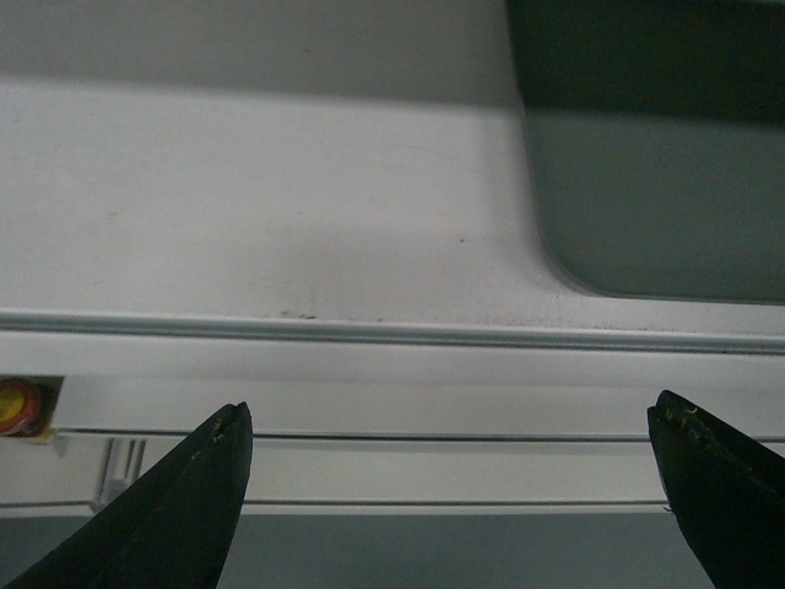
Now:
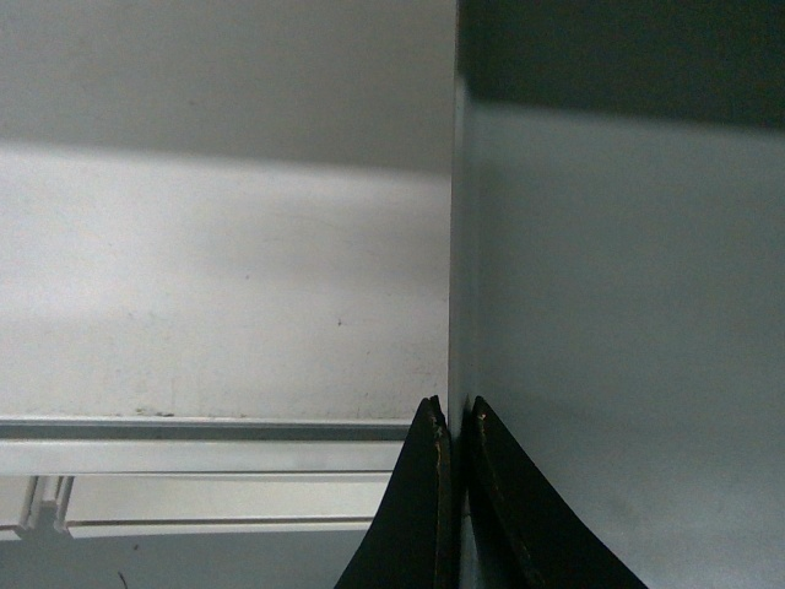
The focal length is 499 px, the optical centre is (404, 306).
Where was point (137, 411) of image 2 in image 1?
[282, 313]
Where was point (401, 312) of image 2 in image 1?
[518, 231]
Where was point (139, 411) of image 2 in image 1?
[283, 313]
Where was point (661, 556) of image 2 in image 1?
out of view
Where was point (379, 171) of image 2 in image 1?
[485, 108]
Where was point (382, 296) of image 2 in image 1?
[498, 217]
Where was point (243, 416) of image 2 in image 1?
[379, 320]
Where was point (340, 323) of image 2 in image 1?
[461, 240]
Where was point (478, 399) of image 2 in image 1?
on the gripper
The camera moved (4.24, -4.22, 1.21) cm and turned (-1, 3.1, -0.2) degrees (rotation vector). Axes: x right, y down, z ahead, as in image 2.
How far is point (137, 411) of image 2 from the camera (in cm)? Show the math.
Same point in image 1: (282, 313)
Lens distortion: small
Without the rotation = (282, 313) rotated by (1, -3.1, 0.2) degrees = (253, 304)
Shift in x = 253 − 137 = 116 px
Pixels from centre = 253 − 404 = -151 px
Depth = (focal length × move right − pixels from centre × move ahead) / shift = (499 × 4.24 − (-151) × 1.21) / 116 = (2115.76 − (-182.71)) / 116 = 2298.47 / 116 = 19.8 cm
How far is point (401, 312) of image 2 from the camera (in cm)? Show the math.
Same point in image 1: (518, 231)
Lens distortion: small
Without the rotation = (518, 231) rotated by (1, -3.1, 0.2) degrees = (490, 223)
Shift in x = 490 − 401 = 89 px
Pixels from centre = 490 − 404 = 86 px
Depth = (focal length × move right − pixels from centre × move ahead) / shift = (499 × 4.24 − 86 × 1.21) / 89 = (2115.76 − 104.06) / 89 = 2011.7 / 89 = 22.6 cm
